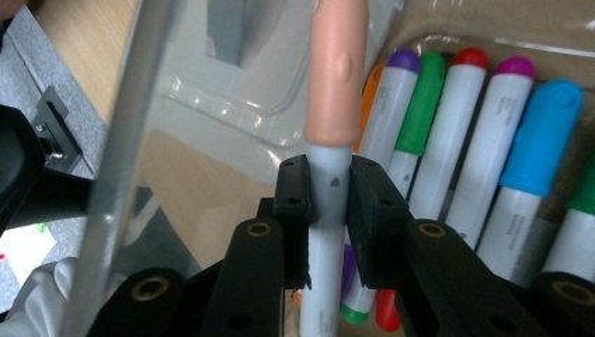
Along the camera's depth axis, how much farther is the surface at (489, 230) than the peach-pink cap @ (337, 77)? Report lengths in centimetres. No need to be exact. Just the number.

4

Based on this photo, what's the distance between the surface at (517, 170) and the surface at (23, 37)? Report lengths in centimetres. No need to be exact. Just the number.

180

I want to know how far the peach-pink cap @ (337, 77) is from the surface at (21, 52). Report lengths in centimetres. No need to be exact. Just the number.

176

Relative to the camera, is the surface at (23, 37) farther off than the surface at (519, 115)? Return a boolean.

True

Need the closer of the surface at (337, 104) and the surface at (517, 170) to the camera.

surface at (337, 104)

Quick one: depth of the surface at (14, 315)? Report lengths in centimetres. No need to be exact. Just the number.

28

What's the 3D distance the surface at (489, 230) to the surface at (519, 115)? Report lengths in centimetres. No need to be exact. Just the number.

5

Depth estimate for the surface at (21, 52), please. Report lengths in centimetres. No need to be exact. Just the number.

130

